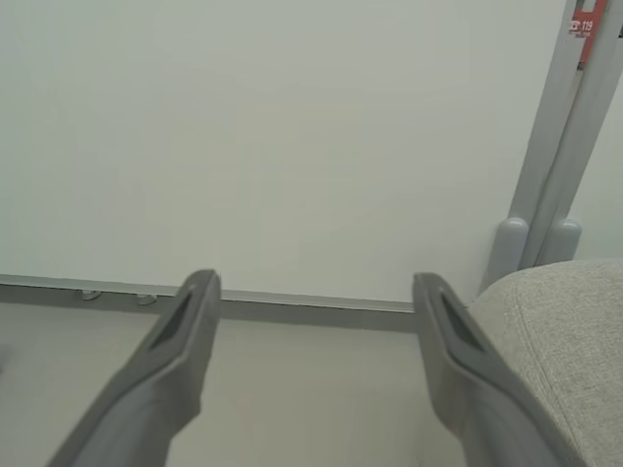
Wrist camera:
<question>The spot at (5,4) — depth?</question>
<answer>Approx. 58.6 centimeters</answer>
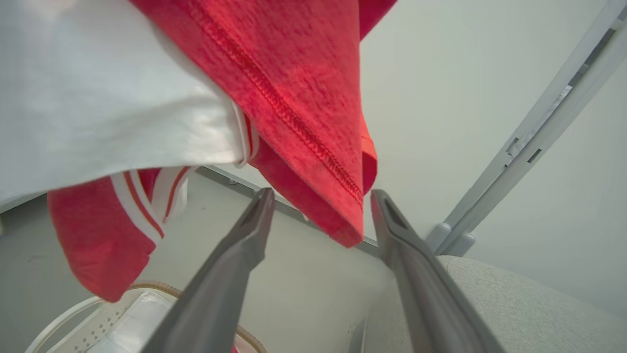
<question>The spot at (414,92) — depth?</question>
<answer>Approx. 53.6 centimeters</answer>
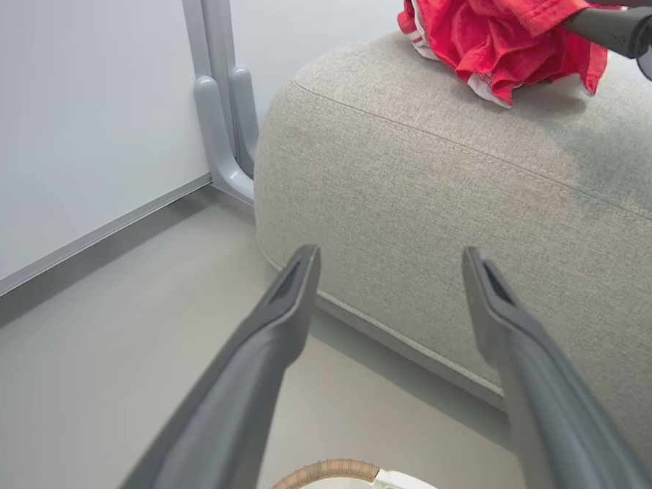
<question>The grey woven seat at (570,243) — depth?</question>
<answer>Approx. 23.9 centimeters</answer>
